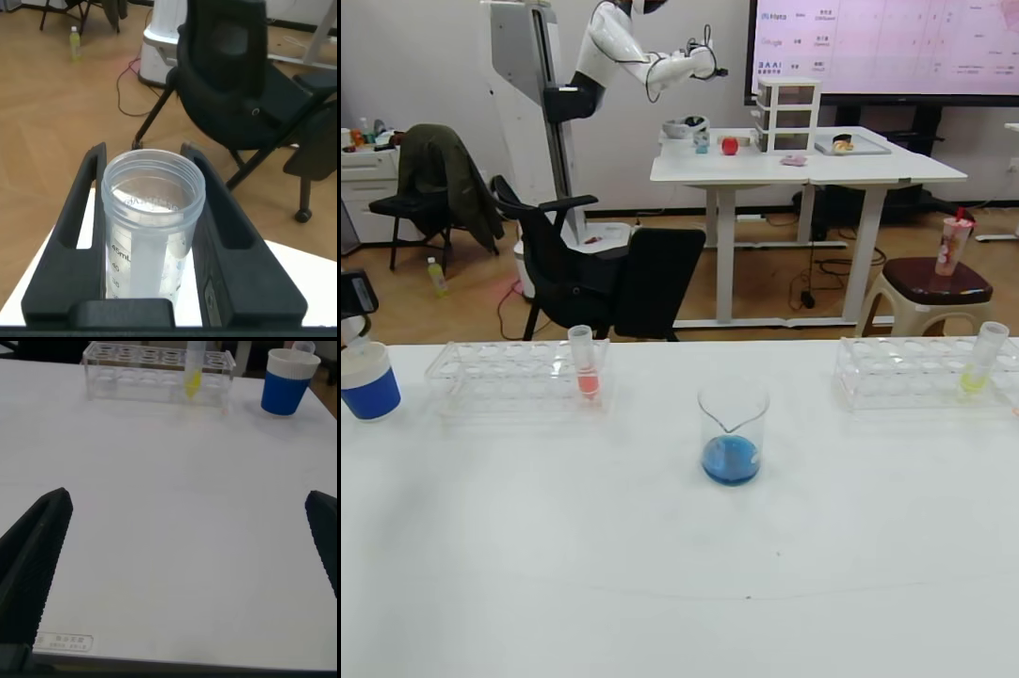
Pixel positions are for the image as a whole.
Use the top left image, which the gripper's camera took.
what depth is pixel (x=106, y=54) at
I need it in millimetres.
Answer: 2042 mm
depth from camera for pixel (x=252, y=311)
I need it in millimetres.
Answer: 78 mm
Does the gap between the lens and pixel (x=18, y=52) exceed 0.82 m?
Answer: yes
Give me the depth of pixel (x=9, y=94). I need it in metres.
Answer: 1.599 m
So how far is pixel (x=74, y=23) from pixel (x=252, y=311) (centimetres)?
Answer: 268.6 cm
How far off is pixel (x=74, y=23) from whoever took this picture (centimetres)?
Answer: 234.6 cm
